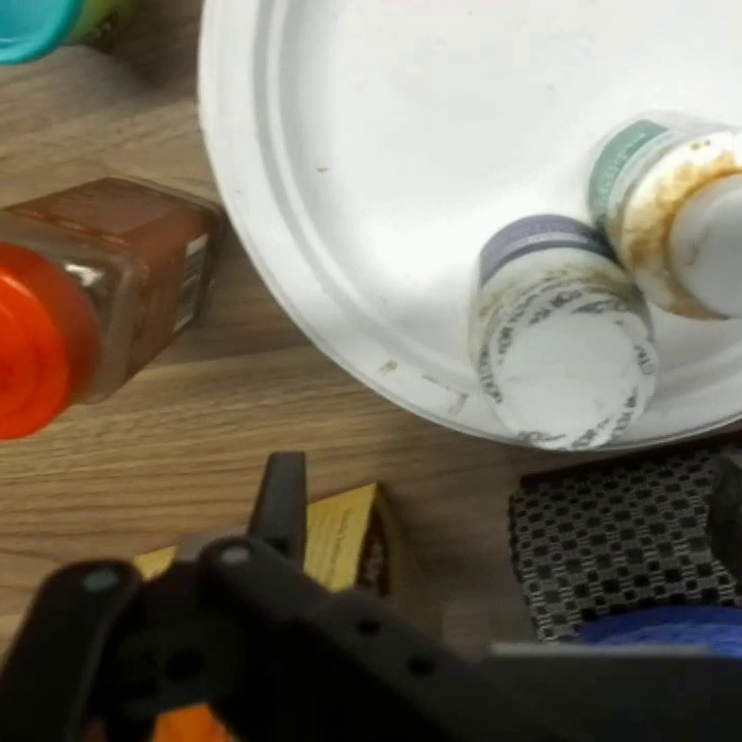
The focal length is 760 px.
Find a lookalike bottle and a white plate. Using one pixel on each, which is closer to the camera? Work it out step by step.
Lookalike bottle: pixel (32, 315), depth ≈ 16.0 cm
White plate: pixel (408, 116), depth ≈ 23.3 cm
Depths: 16.0 < 23.3
Answer: lookalike bottle
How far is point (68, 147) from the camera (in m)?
0.255
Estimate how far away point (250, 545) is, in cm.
11.7
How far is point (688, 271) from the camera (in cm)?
15.7
